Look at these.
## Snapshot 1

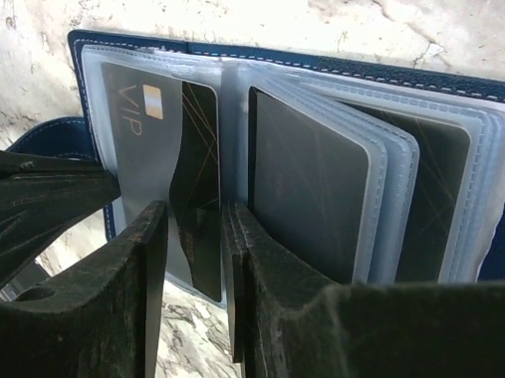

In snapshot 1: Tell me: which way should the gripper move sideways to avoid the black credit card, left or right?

right

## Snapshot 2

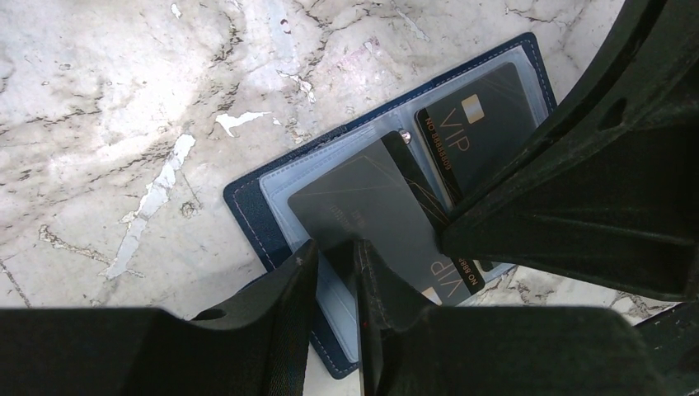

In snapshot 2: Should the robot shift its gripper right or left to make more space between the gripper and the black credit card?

left

